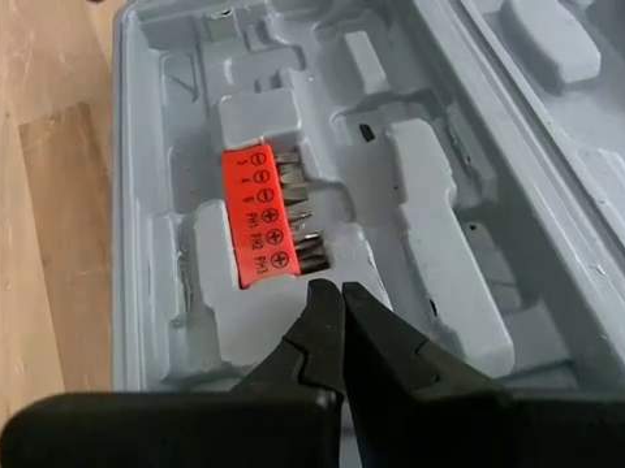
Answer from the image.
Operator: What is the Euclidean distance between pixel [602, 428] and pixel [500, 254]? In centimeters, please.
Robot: approximately 9.8cm
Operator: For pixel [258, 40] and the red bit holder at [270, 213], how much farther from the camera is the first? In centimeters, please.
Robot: approximately 5.2cm
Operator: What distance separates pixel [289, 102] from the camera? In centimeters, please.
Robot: approximately 14.7cm
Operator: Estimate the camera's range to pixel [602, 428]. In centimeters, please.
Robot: approximately 3.5cm
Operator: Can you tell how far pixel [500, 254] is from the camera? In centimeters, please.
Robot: approximately 12.7cm
